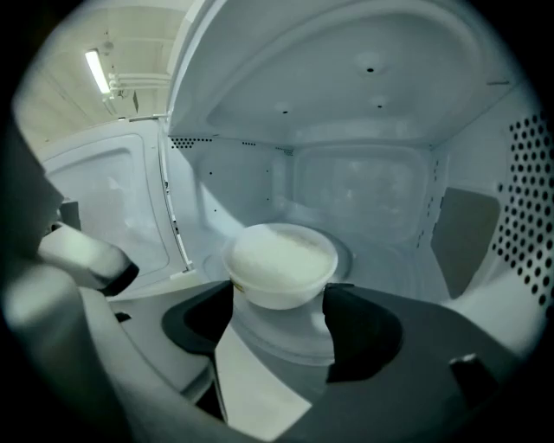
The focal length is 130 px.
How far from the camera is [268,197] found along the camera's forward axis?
29.5 centimetres

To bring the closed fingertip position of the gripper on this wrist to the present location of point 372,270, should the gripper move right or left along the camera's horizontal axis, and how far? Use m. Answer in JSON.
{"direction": "right", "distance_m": 0.134}

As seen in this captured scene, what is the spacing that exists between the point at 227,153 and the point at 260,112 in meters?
0.10

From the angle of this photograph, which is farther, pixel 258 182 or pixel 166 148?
pixel 258 182

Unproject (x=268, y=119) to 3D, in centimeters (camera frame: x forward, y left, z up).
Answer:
(14.0, 1.2, 12.4)

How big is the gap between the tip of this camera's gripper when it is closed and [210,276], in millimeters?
117

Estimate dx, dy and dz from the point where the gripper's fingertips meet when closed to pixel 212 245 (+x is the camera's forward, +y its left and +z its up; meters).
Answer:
(0.091, 0.099, 0.010)

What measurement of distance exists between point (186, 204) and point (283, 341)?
0.640 ft

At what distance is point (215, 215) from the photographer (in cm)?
21.0

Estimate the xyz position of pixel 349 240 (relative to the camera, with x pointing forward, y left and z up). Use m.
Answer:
(0.219, -0.129, -0.040)

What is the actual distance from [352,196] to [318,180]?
0.08 metres

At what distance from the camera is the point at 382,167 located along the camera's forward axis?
181mm

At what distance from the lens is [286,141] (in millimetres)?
231

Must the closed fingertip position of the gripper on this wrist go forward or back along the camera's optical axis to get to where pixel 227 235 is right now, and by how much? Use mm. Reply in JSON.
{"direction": "forward", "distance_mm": 114}

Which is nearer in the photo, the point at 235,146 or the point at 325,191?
the point at 235,146

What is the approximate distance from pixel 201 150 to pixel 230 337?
0.747ft

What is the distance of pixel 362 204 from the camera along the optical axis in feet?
0.72

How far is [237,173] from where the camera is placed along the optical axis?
0.728 ft

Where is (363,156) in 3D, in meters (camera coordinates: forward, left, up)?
(0.197, -0.154, 0.113)

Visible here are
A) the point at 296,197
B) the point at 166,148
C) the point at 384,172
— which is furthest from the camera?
the point at 296,197

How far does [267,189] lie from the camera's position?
28.5 centimetres

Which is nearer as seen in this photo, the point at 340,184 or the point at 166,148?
the point at 166,148

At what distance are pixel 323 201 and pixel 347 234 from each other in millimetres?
86

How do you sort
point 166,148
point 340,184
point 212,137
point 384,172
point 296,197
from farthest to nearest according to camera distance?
point 296,197 → point 340,184 → point 384,172 → point 212,137 → point 166,148

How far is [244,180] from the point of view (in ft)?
0.78

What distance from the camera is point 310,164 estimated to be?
10.79 inches

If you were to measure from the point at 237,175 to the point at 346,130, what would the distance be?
0.19m
